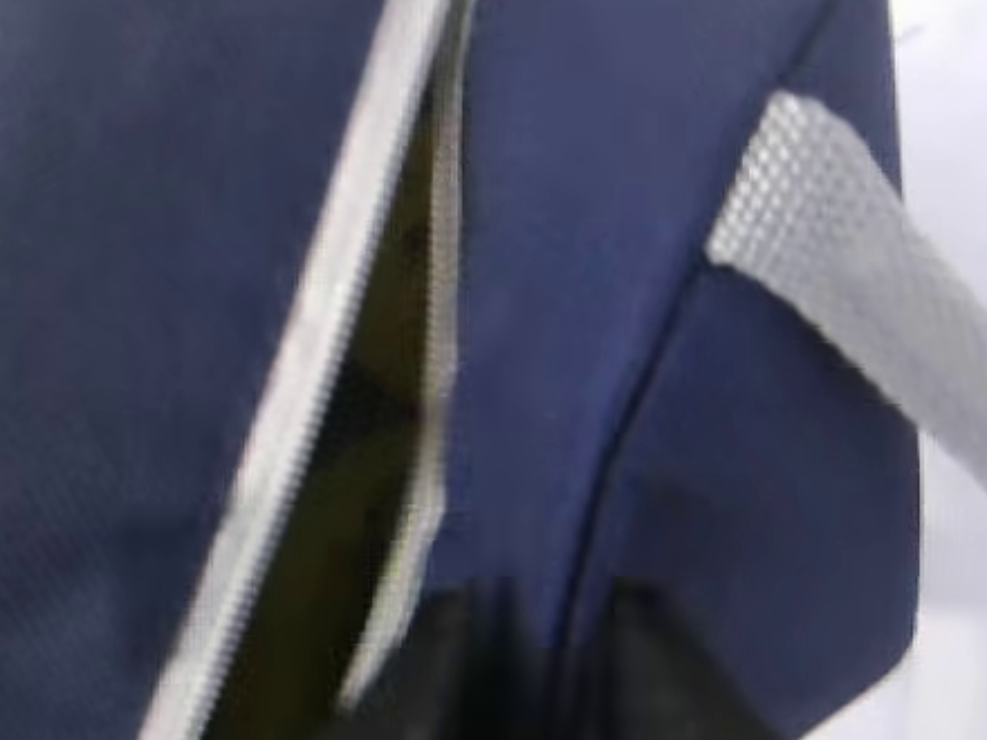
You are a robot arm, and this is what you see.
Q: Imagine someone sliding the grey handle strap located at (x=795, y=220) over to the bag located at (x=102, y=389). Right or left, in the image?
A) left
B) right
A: A
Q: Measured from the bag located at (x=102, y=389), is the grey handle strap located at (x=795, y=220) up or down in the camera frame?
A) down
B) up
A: B
